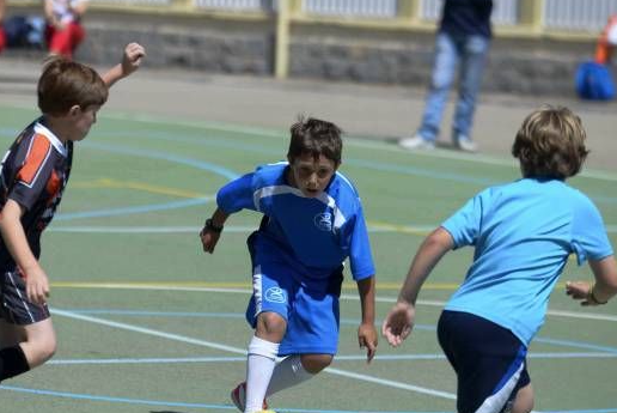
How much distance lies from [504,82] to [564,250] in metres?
23.0

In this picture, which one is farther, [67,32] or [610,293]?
[67,32]

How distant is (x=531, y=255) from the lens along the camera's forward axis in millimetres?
6372

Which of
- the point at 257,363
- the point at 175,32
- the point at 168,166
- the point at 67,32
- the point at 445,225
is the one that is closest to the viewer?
the point at 445,225

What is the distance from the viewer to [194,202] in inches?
633

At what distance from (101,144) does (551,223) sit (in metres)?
13.6

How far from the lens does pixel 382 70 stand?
101ft

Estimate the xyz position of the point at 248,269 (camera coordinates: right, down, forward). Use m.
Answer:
(-0.41, 0.43, 12.84)

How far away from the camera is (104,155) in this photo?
1887cm

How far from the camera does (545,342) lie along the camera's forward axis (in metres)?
10.7

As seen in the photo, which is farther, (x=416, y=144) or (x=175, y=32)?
(x=175, y=32)

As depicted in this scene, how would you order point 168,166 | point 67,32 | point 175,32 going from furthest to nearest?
point 175,32 > point 67,32 > point 168,166

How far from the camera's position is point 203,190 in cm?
1685

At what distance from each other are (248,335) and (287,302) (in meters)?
2.83

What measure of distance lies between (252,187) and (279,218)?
0.55ft

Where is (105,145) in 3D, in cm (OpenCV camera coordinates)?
(-210, -63, 1964)

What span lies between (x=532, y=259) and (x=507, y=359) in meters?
0.36

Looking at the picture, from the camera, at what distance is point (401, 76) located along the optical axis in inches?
1204

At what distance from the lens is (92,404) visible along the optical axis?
8447 mm

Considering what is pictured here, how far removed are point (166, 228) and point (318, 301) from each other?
6.90 meters

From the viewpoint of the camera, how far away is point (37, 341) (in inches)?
289

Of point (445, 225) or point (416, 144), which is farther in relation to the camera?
point (416, 144)

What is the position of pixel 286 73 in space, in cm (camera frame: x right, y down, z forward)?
(-37, -223, 3192)
